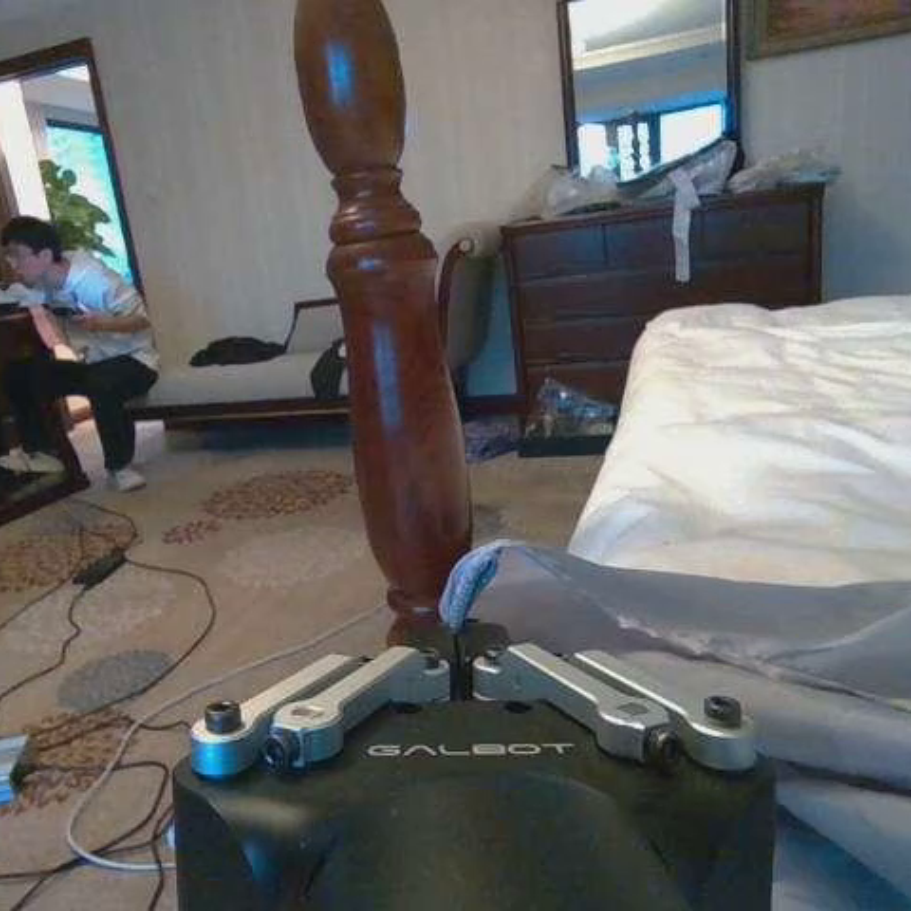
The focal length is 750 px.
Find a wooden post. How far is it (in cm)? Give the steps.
Pixel: (410, 465)
Edges: (342, 313), (434, 300)
Span in the image = sqrt((434 - 342)^2 + (313 - 300)^2) = 93 px
True span ≈ 7.6 cm
Depth = focal length * true span / span in the image = 750 * 7.6 / 93 = 61.3 cm
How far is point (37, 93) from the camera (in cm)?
421.0
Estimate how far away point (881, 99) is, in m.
2.891
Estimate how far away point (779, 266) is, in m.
2.747
